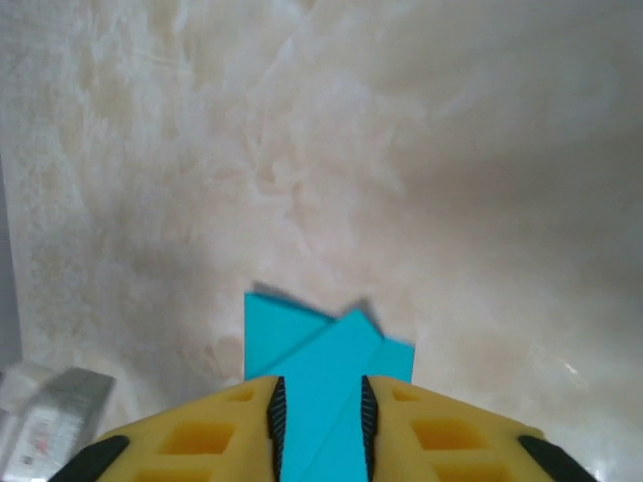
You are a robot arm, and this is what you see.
The folded paper seen at (322, 346) appears at a camera distance of 17.3 cm.
Measured point to point, the folded paper seen at (322, 346) and the spot at pixel (167, 216) are 14.8 cm apart.
Measured in 3D, the distance from the spot at pixel (167, 305) to the spot at pixel (582, 18) is 26.1 cm.
The direct distance between the spot at pixel (13, 353) and the spot at pixel (247, 297) works out to 59.8 cm.
The vector from the spot at pixel (471, 141) to the spot at pixel (346, 464) has a length of 14.1 cm.
Judging by eye, the spot at pixel (13, 353) is 59.4 cm from the camera.
Along the camera's viewing axis, the spot at pixel (582, 18) is 10.5 cm out.
The camera's distance to the spot at pixel (167, 305) comes out to 26.9 cm.
